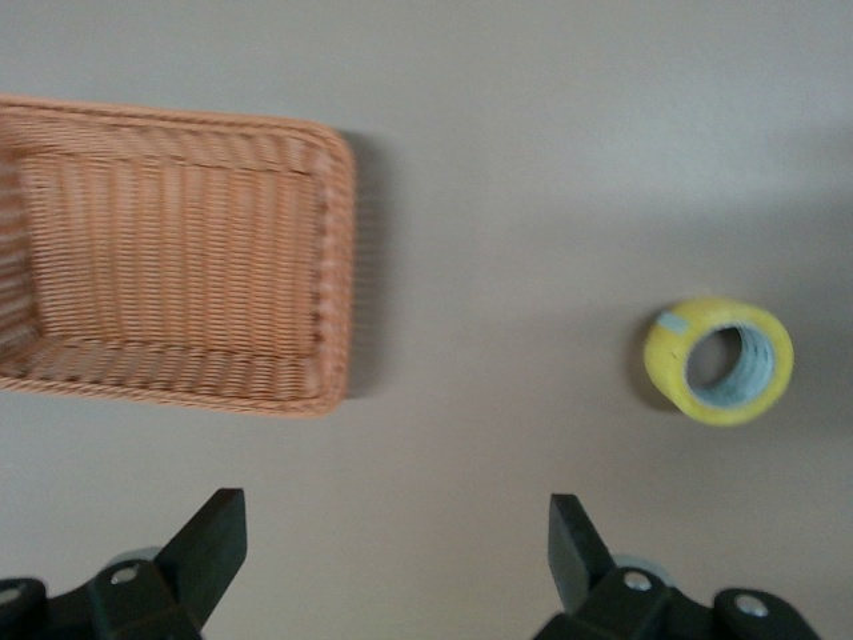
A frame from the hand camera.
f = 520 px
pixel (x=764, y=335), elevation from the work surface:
4.5 centimeters
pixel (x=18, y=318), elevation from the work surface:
1.8 centimeters
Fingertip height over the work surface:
33.4 centimeters
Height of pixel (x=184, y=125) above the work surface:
5.6 centimeters
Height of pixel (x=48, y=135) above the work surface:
2.9 centimeters
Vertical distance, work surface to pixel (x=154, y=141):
3.0 centimeters
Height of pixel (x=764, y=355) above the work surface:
3.5 centimeters
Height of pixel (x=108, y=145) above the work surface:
2.1 centimeters
